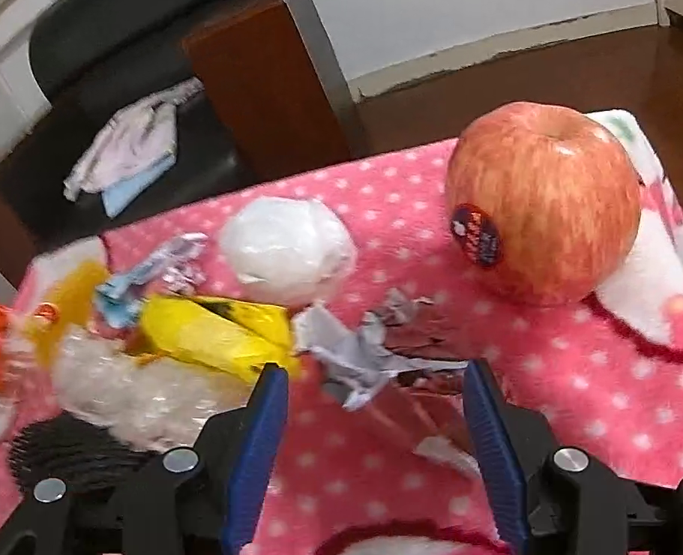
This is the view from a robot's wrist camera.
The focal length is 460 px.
the point at 585,122 vs the point at 444,76 nearer: The point at 585,122
the blanket at 621,382 depth from viewpoint: 6 inches
the point at 223,535 distance from the crumpled grey-white wrapper at 357,352: 4 inches
the crumpled grey-white wrapper at 357,352 distance to camera: 6 inches
the point at 428,502 camera depth: 6 inches
the point at 340,379 camera distance: 6 inches
spatial distance the point at 585,122 to the blanket at 621,382: 4 inches
camera range to the point at 130,342: 9 inches
